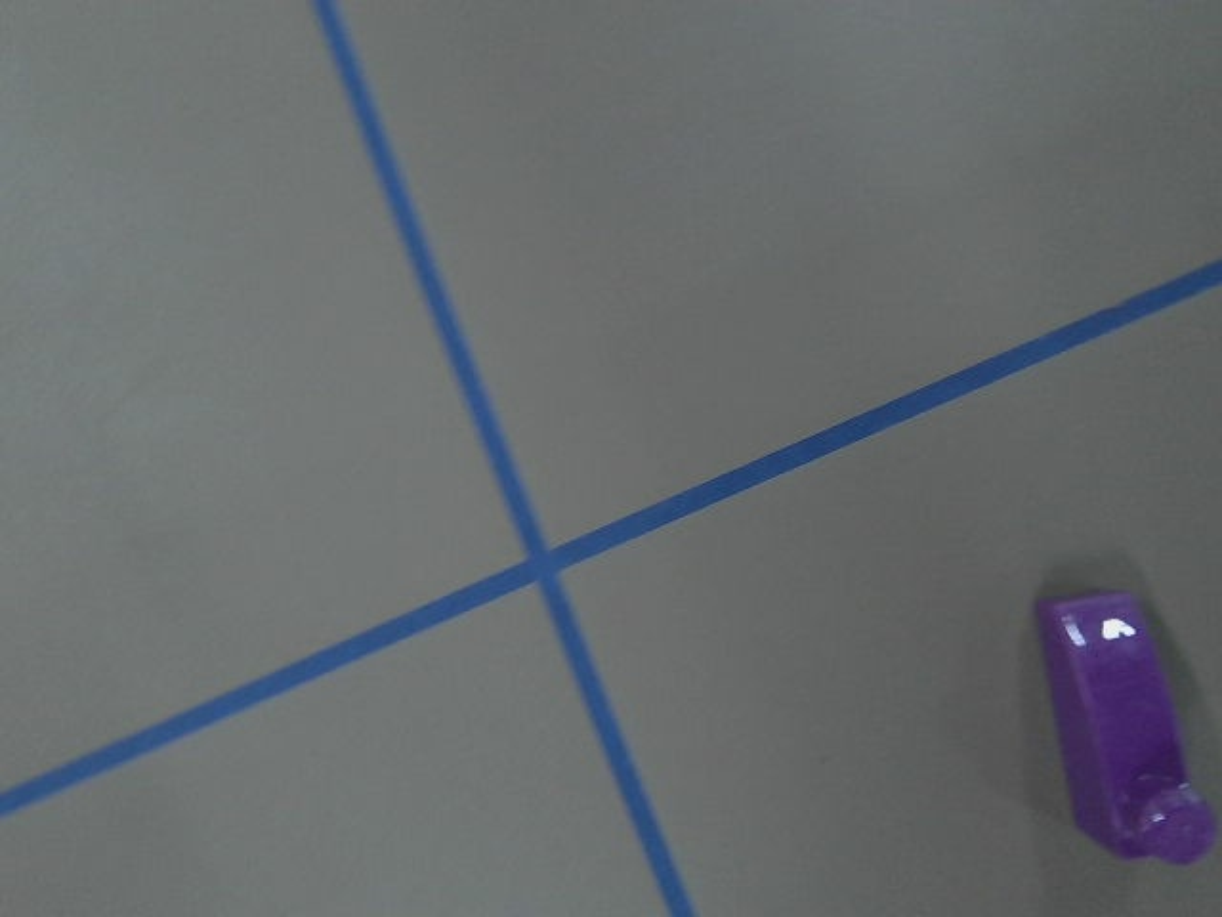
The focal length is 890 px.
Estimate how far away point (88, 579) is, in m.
0.400
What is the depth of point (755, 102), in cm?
39.7
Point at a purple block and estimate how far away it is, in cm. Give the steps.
Pixel: (1138, 807)
Endpoints: (1061, 750), (1173, 711)
Apparent size = √((1173 − 1061)² + (750 − 711)²) = 119 px
Physical size ≈ 4.5 cm
Depth = focal length × physical size / apparent size = 890 × 4.5 / 119 = 33.7 cm
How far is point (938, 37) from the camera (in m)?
0.394
